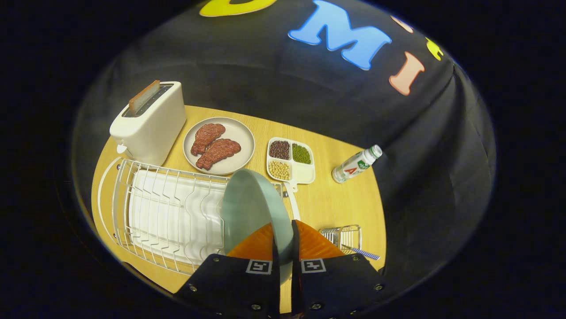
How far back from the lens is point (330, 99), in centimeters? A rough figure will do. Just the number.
53
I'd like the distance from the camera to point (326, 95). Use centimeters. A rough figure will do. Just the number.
52
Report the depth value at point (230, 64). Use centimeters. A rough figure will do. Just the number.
34
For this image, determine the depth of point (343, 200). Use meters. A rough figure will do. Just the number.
0.47
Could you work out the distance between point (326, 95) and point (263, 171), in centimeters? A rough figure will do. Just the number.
43
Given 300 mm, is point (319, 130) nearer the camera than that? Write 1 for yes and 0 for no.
0
